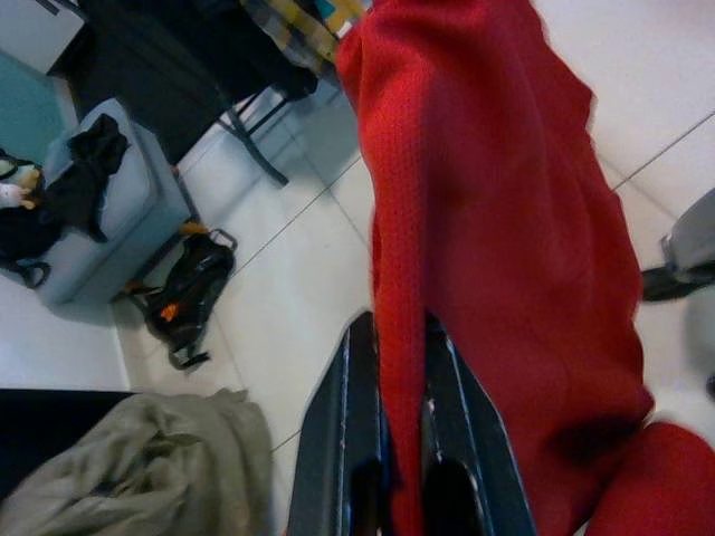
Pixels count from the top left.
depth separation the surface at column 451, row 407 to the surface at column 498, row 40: 1.7 inches
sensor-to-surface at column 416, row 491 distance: 2.7 inches
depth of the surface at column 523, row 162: 4.9 inches
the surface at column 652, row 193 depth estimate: 37.2 inches
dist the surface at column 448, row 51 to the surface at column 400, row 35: 0.5 inches
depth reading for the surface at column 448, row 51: 4.3 inches
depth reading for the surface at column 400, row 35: 4.0 inches
